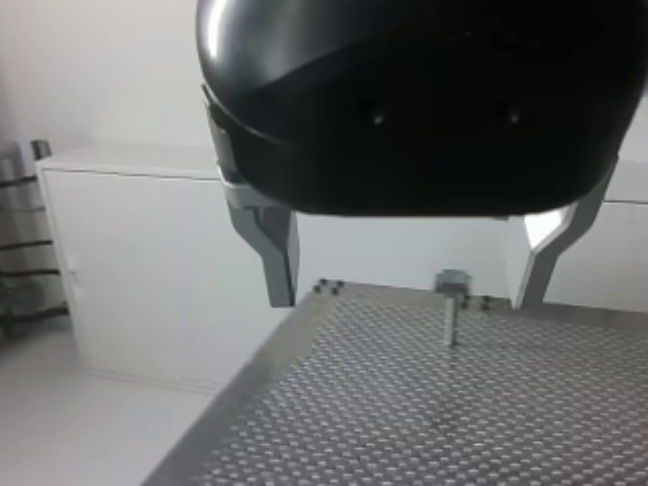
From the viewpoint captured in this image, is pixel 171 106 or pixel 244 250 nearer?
pixel 244 250

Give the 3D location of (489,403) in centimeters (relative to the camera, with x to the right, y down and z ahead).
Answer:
(19.2, 18.8, 70.4)

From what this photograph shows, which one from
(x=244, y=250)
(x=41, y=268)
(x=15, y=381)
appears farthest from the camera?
(x=41, y=268)

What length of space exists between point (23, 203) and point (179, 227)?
0.81 metres

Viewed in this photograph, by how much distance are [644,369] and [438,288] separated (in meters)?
0.28

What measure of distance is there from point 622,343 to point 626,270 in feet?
1.84

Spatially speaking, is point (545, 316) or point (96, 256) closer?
point (545, 316)

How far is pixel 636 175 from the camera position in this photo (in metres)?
1.37

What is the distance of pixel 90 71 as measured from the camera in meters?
1.87

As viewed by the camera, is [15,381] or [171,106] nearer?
[171,106]

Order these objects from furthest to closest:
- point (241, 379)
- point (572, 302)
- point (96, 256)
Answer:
point (96, 256), point (572, 302), point (241, 379)

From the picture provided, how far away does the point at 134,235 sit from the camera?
173.1 centimetres

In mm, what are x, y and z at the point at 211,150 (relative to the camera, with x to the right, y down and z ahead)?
(-319, -262, 1787)

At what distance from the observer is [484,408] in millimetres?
699

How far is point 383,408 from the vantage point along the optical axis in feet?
2.33

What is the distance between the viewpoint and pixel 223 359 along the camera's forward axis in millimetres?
1804

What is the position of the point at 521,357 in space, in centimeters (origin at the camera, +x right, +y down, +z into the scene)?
(25.9, 15.0, 79.1)

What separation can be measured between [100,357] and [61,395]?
16.0cm

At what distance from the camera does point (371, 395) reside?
73.1 centimetres

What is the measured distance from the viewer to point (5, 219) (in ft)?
7.24

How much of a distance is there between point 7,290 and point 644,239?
2.08 metres

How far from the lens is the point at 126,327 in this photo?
74.22 inches

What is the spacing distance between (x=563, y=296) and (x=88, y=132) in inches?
58.02
